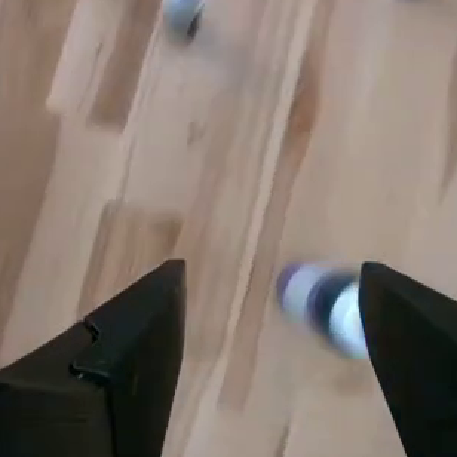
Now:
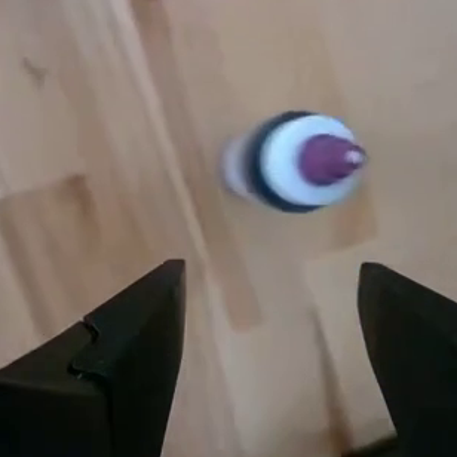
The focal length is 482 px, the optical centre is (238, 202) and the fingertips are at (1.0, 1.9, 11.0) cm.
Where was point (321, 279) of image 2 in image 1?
[304, 408]
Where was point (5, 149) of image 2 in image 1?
[140, 171]
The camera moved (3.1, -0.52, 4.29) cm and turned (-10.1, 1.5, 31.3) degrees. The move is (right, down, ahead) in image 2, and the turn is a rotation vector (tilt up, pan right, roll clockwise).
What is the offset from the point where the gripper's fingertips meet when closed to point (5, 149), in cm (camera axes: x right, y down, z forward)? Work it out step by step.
Match in image 1: (140, 171)
Lens distortion: small
Without the rotation = (140, 171) rotated by (10.1, -1.5, -31.3) degrees = (101, 149)
Parallax in x = 101 − 5 = 96 px
Pixels from centre = 101 − 238 = -137 px
Depth = (focal length × move right − pixels from centre × move ahead) / parallax = (482 × 3.1 − (-137) × 4.29) / 96 = (1494.2 − (-587.73)) / 96 = 2081.93 / 96 = 21.7 cm
Right of the camera = (x − centre x) × depth / focal length = (5 − 238) × 21.7 / 482 = -10.5 cm
Down from the camera = (y − centre y) × depth / focal length = (149 − 202) × 21.7 / 482 = -2.4 cm
From the fingertips = (right, down, depth) − fingertips = (-10.5, -2.4, 21.7) − (1.0, 1.9, 11.0) = (-11.5, -4.3, 10.7) cm
Between the fingers? no
